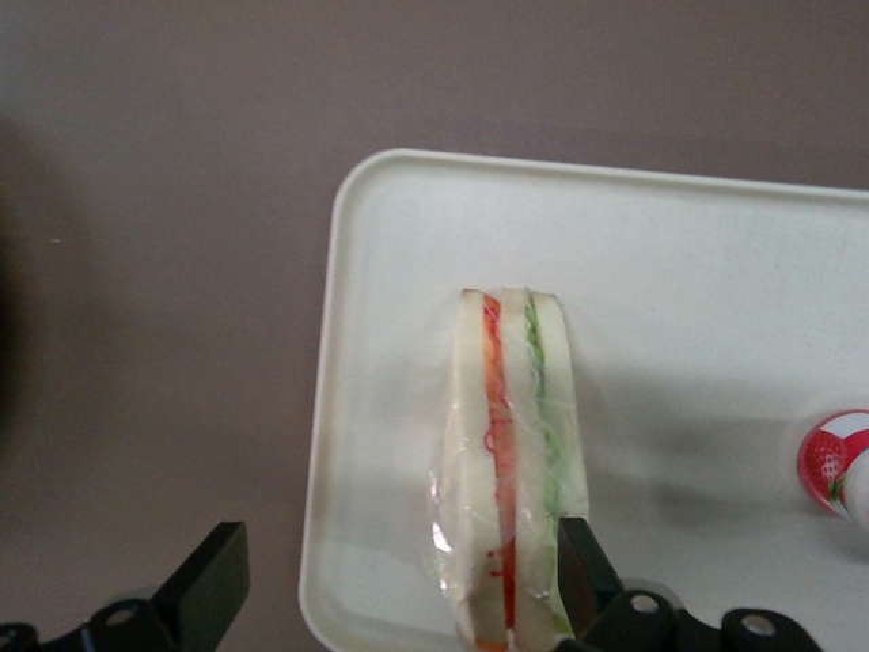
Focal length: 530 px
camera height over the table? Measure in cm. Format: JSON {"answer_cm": 25.9}
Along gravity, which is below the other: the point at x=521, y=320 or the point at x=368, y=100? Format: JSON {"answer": "point at x=368, y=100"}
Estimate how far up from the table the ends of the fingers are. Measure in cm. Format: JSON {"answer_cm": 10.7}
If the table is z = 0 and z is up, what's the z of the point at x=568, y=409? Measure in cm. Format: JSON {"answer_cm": 4.9}
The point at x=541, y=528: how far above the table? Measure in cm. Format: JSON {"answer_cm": 9.1}
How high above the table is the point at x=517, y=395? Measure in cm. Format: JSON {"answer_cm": 5.6}
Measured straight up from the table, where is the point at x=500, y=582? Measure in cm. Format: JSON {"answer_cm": 10.2}
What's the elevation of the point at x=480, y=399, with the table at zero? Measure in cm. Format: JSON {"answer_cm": 6.0}
